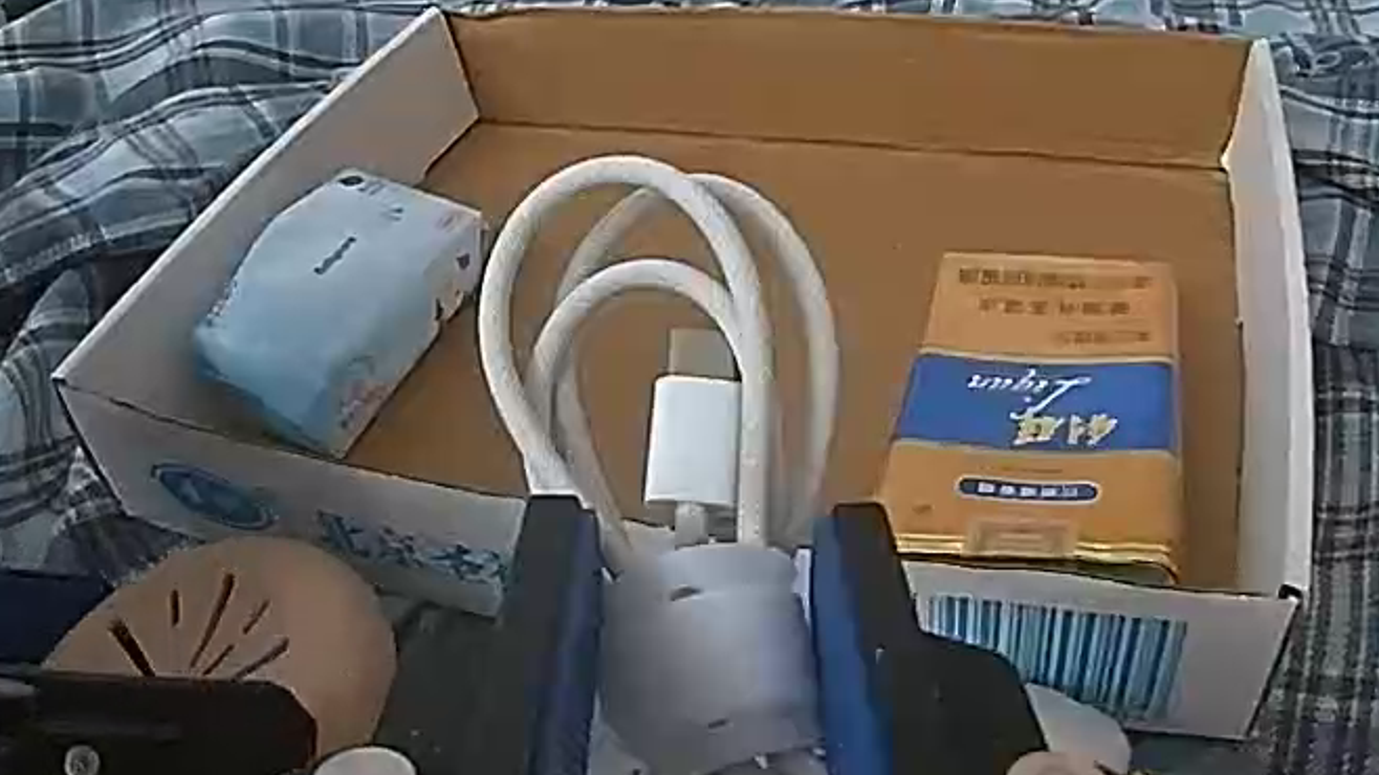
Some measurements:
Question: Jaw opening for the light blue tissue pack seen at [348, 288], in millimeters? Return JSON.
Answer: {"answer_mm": 48}

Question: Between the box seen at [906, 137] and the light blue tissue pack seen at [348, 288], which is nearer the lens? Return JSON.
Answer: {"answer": "light blue tissue pack"}

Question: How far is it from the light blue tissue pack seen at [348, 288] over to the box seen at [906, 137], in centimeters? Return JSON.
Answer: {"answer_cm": 15.8}

